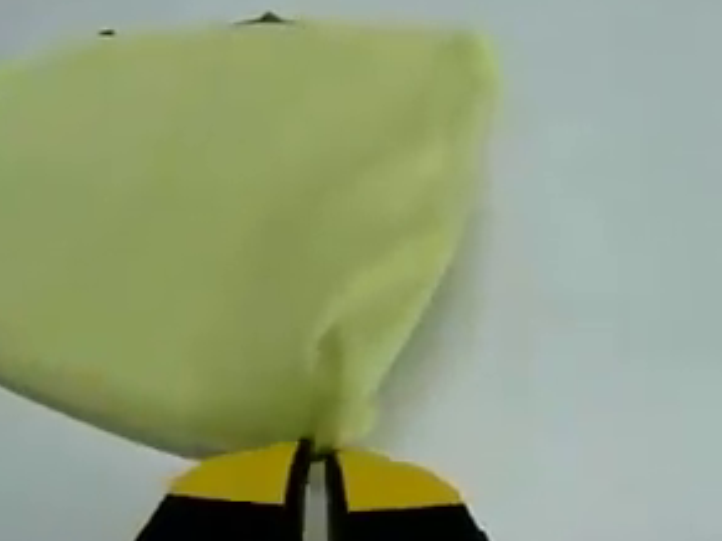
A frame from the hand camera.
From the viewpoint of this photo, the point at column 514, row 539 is 116 millimetres away.
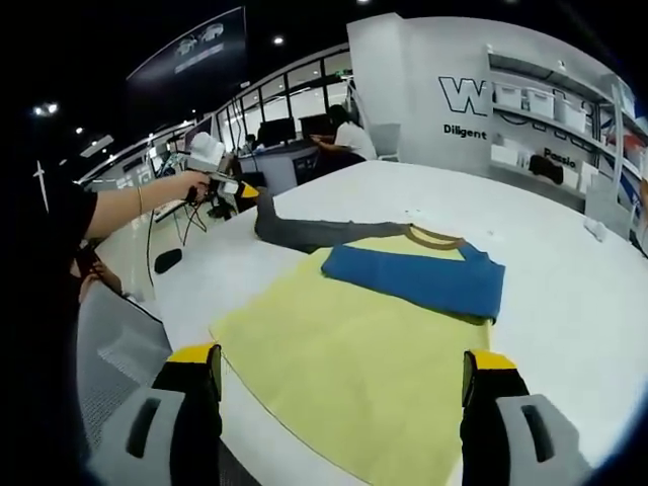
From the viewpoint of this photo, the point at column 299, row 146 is 2321 millimetres away.
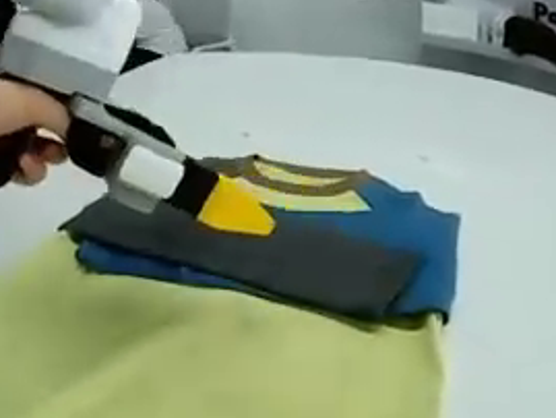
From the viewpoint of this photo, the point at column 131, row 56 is 2020 millimetres away.
